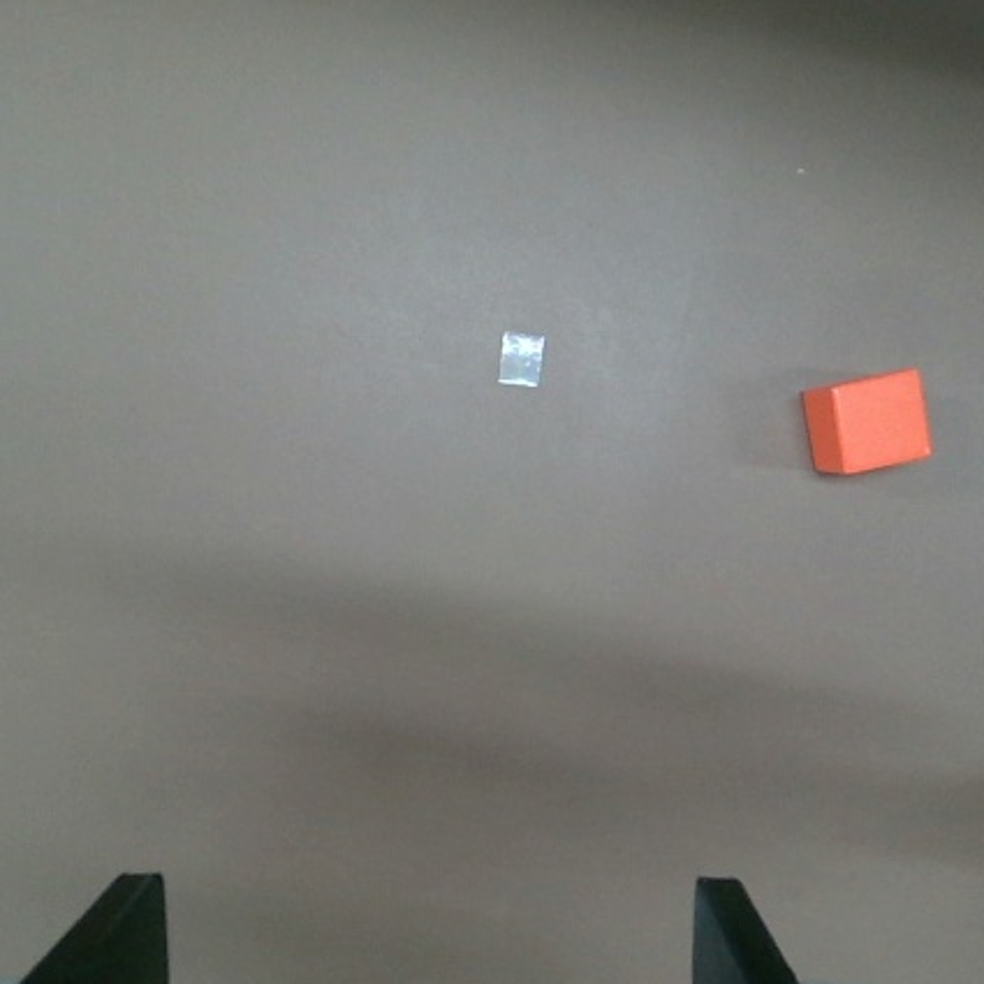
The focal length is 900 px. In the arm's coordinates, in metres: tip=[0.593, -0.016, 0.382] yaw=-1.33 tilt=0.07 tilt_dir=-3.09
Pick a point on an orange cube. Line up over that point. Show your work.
Orange cube: pixel (869, 420)
Where the gripper would land: (480, 563)
Error right in the picture ~ 0.216 m
Error up in the picture ~ 0.084 m
Picture right, in the arm's axes = (cos(yaw), sin(yaw)) = (cos(-1.33), sin(-1.33)) = (0.238, -0.971)
Picture up, in the arm's axes = (-sin(yaw), cos(yaw)) = (0.971, 0.238)
Move = error right * picture right + error up * picture up = 0.216 * (0.238, -0.971) + 0.084 * (0.971, 0.238) = (0.133, -0.190) m
Goal = tip + move = (0.593, -0.016) + (0.133, -0.190) = (0.726, -0.206) m
Distance to move = sqrt(0.133**2 + (-0.190)**2) = 0.232 m
Lined up to begin with (within 0.02 m)? 0.232 >= 0.02, so no
